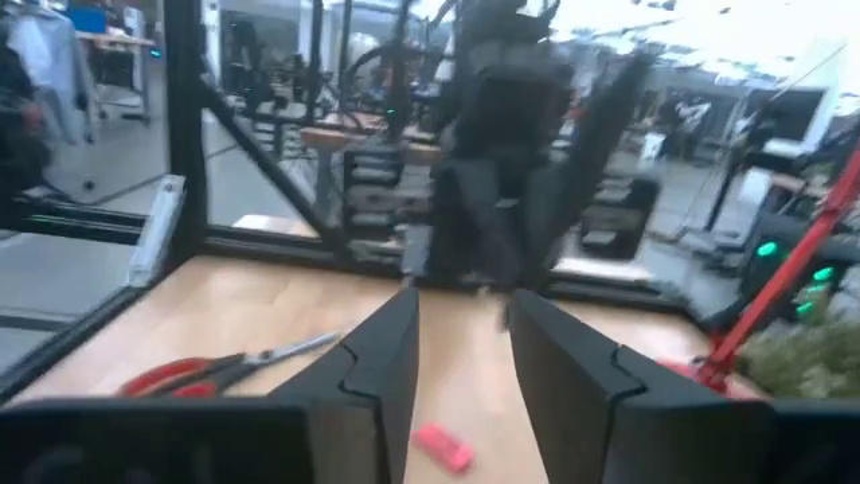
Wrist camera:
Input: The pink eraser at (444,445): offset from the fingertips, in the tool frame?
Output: Right: 0.2 centimetres, down: 21.7 centimetres and forward: 16.9 centimetres.
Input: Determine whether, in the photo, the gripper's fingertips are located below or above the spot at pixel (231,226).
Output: Below.
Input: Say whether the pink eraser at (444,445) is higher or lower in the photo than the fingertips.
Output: Lower.
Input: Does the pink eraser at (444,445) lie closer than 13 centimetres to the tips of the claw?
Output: No.
